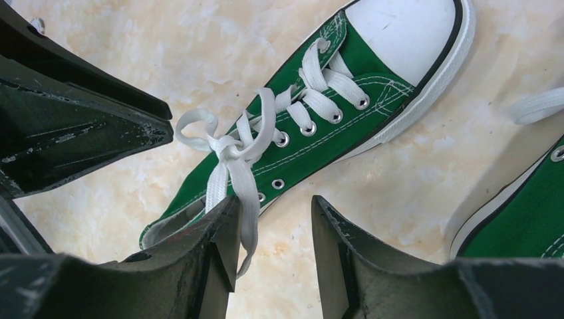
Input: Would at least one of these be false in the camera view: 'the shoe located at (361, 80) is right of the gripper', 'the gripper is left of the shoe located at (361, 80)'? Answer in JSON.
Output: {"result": "no"}
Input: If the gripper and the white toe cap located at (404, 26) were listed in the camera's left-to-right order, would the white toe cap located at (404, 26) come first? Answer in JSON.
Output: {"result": "no"}
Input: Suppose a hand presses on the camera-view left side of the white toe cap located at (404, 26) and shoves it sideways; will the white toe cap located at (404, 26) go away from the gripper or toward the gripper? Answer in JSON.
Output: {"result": "away from the gripper"}
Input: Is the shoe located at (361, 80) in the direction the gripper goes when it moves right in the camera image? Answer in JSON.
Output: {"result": "yes"}
